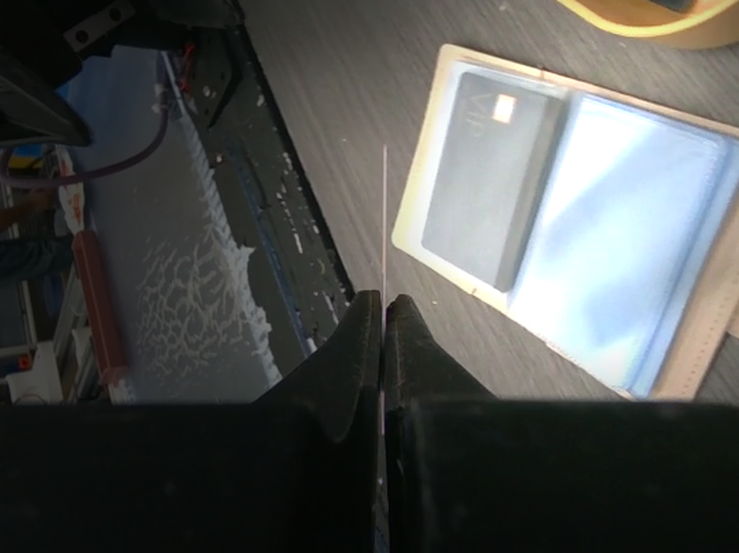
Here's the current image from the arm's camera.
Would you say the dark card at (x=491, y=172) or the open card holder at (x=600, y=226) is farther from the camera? Probably the dark card.
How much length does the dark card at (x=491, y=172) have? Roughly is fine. Probably 9 cm.
